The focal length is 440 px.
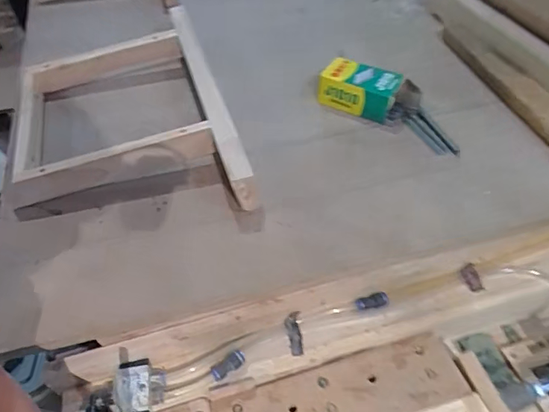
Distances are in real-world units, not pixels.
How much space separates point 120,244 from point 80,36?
682mm

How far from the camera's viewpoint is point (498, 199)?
58.7cm

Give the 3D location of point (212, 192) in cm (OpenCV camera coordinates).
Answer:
(-8.4, -1.9, 59.6)

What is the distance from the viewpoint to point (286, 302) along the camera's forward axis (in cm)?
53.5

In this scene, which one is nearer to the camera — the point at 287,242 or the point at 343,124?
the point at 287,242

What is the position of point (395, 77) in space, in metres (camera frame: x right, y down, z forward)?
(0.178, -0.190, 0.672)

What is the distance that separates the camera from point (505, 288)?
60.1 cm

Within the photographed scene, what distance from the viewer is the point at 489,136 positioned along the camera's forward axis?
669 mm

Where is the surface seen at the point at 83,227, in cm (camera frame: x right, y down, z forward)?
(-24.9, 2.8, 56.3)

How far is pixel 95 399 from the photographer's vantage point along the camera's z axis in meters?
0.475

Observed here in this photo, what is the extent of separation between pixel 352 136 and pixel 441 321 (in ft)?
0.914

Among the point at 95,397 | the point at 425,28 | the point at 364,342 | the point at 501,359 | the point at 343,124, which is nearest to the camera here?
the point at 95,397

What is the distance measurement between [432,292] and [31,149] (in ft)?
1.889

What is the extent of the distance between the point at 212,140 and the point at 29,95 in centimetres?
29.7

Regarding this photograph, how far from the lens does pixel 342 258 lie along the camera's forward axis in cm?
54.5

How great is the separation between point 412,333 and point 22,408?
43.0 cm

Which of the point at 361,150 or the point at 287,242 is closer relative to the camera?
the point at 287,242

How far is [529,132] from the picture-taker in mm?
657

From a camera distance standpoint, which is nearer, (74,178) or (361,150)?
(74,178)

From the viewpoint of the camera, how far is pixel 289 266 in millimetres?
528

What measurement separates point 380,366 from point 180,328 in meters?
0.239

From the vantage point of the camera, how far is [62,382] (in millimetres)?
488

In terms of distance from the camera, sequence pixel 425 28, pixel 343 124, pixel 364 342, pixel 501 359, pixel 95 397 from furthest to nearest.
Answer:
pixel 425 28 → pixel 343 124 → pixel 501 359 → pixel 364 342 → pixel 95 397
